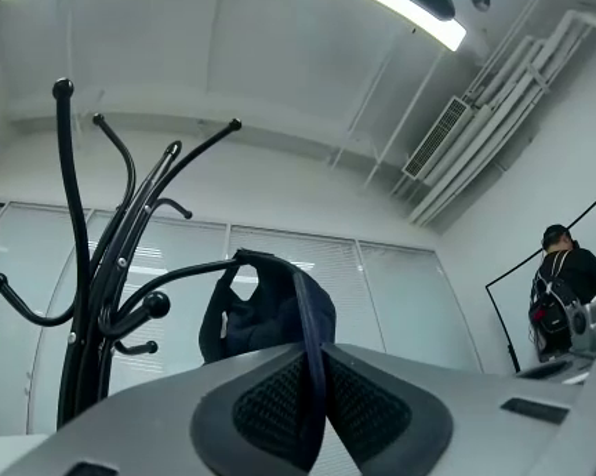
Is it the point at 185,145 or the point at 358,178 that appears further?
the point at 358,178

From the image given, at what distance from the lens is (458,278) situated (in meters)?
1.914

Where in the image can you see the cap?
[264, 311]

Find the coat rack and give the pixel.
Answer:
(90, 331)

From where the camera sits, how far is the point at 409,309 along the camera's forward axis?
155.1cm

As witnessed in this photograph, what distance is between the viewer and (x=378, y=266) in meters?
1.716

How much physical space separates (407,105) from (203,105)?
6.399 feet

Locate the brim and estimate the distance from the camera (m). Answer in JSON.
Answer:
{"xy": [311, 358], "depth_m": 0.097}

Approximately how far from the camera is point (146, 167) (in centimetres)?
156.8

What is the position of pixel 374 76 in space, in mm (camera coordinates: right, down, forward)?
(654, -1450, 1513)

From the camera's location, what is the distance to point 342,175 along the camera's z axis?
2.339m

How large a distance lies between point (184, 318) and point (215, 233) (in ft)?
1.955

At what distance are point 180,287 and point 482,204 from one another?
2.752 metres

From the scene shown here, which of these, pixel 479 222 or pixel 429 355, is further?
pixel 479 222

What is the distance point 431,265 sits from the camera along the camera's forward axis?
195.2cm

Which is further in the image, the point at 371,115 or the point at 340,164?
the point at 340,164

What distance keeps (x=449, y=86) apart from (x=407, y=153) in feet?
2.853

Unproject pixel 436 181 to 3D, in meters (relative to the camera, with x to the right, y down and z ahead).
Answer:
(1.425, -0.598, 1.853)

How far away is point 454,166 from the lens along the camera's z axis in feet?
5.315

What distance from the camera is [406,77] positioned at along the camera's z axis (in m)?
1.489
